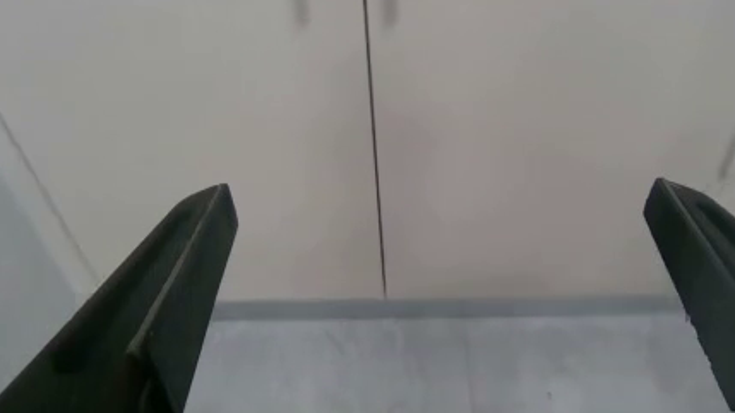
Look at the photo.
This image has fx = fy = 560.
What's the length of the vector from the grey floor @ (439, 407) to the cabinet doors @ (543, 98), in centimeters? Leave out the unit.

47.2

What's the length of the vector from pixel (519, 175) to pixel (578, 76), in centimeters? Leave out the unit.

13.5

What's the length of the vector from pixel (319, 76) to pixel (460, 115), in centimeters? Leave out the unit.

15.1

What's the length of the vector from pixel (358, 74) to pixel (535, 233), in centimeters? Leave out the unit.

31.4

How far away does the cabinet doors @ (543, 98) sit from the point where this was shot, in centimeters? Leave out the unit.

57.1

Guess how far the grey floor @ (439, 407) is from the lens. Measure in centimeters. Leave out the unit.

80.0

